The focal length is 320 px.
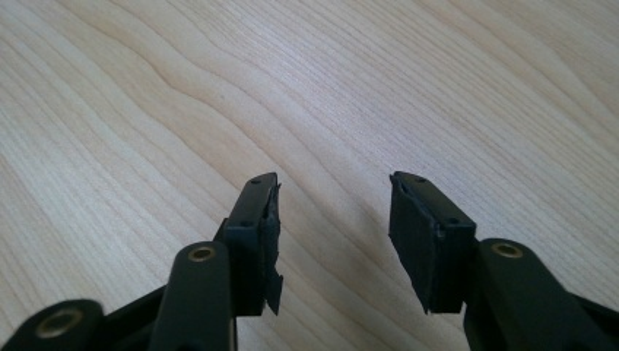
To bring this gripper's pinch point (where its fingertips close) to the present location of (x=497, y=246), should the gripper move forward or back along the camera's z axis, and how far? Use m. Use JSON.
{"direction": "back", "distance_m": 0.046}

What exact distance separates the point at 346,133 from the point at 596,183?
9.9cm

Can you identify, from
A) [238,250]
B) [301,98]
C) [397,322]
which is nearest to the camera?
[238,250]

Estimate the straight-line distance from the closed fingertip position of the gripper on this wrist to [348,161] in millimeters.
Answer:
20

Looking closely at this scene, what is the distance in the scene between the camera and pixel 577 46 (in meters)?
0.140

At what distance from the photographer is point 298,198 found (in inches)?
4.86

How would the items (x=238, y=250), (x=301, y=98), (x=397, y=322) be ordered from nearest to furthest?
(x=238, y=250)
(x=397, y=322)
(x=301, y=98)

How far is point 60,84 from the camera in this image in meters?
0.139

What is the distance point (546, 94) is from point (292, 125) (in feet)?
0.357

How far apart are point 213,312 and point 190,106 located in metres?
0.105

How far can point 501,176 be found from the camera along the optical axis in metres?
0.125

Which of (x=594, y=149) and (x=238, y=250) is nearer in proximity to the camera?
(x=238, y=250)

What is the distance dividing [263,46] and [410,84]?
6.7 cm

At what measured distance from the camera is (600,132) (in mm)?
129

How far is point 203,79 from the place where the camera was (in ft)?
0.455

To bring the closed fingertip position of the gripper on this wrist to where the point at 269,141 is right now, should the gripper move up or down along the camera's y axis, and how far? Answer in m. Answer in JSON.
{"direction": "up", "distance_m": 0.020}

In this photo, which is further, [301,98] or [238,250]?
[301,98]

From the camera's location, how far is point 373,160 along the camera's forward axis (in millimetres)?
127

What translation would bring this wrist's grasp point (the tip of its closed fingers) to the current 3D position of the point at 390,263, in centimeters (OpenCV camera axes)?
(2.1, 2.6, 0.4)

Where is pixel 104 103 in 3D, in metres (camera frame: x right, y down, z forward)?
(-0.088, -0.031, 0.136)

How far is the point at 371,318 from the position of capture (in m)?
0.111

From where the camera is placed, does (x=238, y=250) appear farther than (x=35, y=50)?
No

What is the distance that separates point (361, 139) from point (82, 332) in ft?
0.347

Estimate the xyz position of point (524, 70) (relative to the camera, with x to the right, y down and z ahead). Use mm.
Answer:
(94, -45, 137)

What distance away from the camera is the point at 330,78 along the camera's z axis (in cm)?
13.8

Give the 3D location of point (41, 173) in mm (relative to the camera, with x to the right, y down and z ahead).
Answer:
(-108, -1, 128)

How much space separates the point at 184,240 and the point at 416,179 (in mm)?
86
